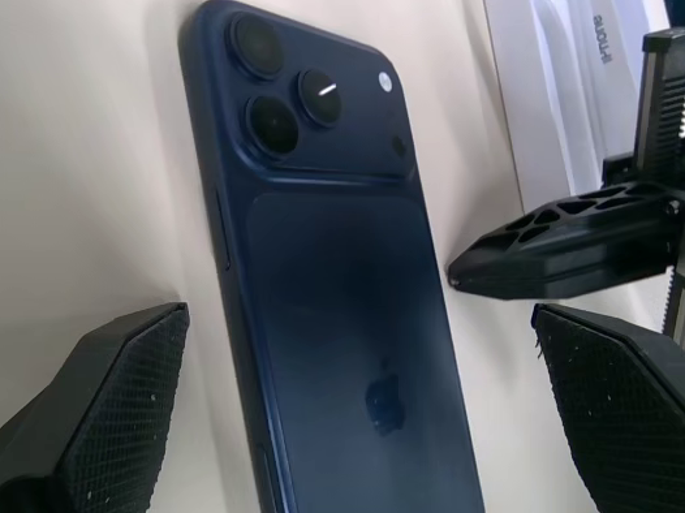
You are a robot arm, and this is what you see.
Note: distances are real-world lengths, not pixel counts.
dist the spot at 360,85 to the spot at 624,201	3.8 inches.
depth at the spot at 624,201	6.8 inches.
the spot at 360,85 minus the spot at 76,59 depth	2.0 inches.
